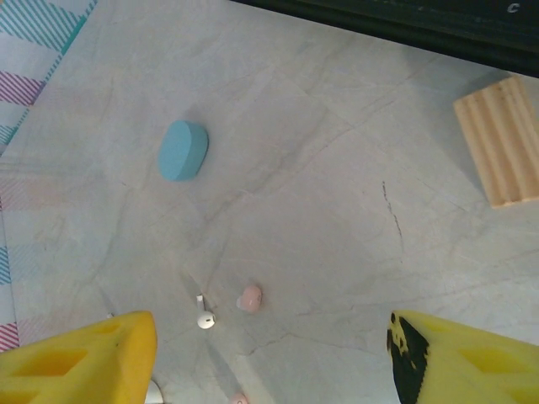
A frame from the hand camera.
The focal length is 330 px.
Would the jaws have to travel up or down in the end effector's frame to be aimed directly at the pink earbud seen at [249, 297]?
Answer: down
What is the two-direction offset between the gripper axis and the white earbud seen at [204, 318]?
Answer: 5.9 centimetres left / 15.9 centimetres down
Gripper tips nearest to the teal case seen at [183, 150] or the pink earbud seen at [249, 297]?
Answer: the pink earbud
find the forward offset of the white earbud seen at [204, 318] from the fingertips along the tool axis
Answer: approx. 15.9 centimetres
